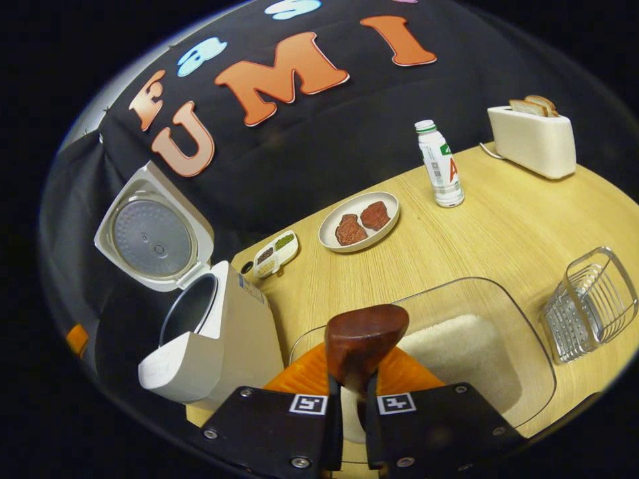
Out of the small divided dish at x=275, y=253 and the open cooker at x=215, y=332, the one further from the camera is the small divided dish.
Between the white bottle at x=440, y=163 and the wooden table at x=508, y=226, the one that lies farther from the camera is the white bottle.
Of the spot at pixel x=309, y=336 and the wooden spoon at x=366, y=336, the one farther from the camera is the spot at pixel x=309, y=336.
The camera sees the spot at pixel x=495, y=307 at a depth of 0.182 m.
The spot at pixel x=305, y=200 is at a depth of 0.784 m.
The front-to-back separation from the spot at pixel x=198, y=239 back to the spot at pixel x=278, y=287 is 0.146 m.
The vector from the small divided dish at x=275, y=253 to the spot at pixel x=278, y=287 has a length of 0.145 m.
